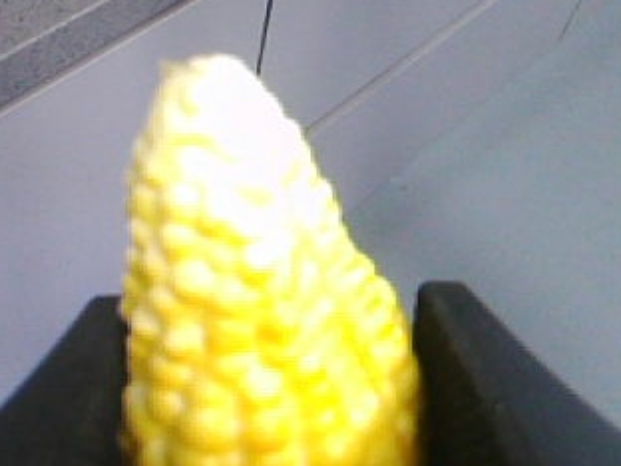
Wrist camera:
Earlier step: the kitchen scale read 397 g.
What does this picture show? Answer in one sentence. It shows a close-up of a yellow ear of corn between two dark gripper fingers.
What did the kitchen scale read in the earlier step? 397 g
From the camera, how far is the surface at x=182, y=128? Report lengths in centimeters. Roughly 10.0 cm.
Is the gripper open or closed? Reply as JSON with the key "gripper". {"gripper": "open"}
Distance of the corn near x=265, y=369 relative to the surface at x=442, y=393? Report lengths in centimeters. Roughly 1.9 cm.
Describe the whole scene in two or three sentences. A bright yellow ear of corn fills the middle of the view, with its pointed end toward the top and a strong glare on it. Dark, blurry gripper fingers sit on either side of it near the bottom. Behind it are plain pale grey-blue surfaces with thin seams, and a speckled grey strip in the top left corner.
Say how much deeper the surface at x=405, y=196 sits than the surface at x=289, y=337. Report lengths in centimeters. Roughly 144.4 cm.
